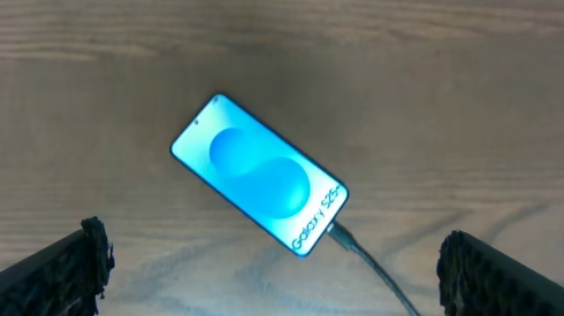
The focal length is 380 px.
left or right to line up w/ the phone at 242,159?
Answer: left
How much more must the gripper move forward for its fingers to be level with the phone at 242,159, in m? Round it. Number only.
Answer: 0.22
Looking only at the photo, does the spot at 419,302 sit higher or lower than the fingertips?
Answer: lower
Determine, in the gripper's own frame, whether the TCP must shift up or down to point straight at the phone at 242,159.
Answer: down
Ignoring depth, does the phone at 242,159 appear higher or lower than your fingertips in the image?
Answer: higher
